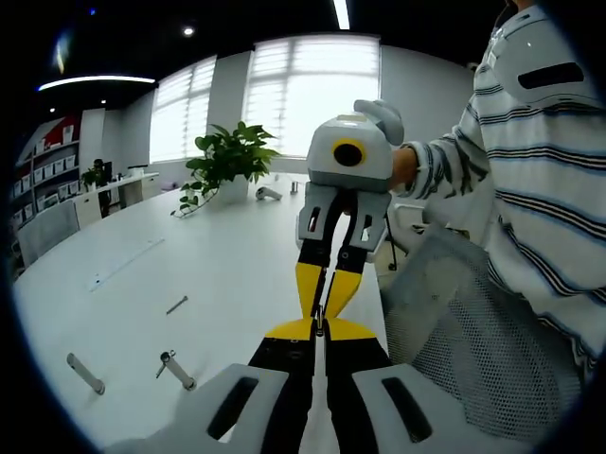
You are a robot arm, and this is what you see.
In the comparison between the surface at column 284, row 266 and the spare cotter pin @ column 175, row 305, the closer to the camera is the spare cotter pin @ column 175, row 305.
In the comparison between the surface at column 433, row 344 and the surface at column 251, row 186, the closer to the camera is the surface at column 433, row 344.
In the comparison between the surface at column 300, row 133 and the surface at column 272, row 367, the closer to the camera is the surface at column 272, row 367.
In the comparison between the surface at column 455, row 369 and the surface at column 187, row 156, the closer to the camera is the surface at column 455, row 369.
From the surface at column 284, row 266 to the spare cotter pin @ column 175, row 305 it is 23.2 centimetres.
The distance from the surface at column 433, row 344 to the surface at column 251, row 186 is 120.6 centimetres.
